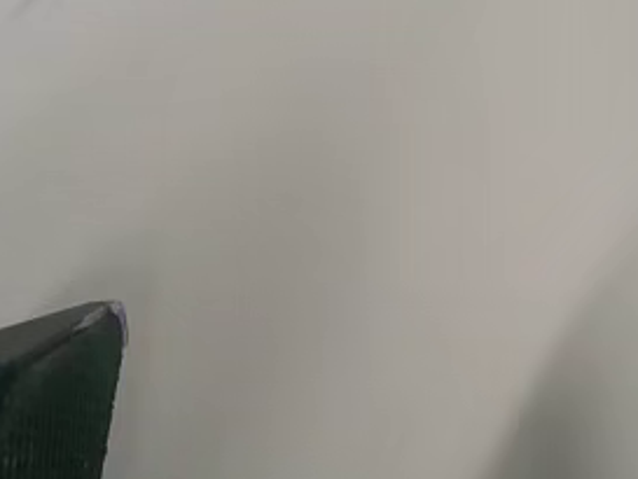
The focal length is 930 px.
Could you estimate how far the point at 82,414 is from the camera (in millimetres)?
88

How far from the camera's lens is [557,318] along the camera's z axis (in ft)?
0.415

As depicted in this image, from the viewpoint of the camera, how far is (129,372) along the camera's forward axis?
10.5 cm

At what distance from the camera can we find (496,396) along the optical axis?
11.9cm

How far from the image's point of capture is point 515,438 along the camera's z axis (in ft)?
0.386

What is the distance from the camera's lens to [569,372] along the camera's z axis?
12.3 cm
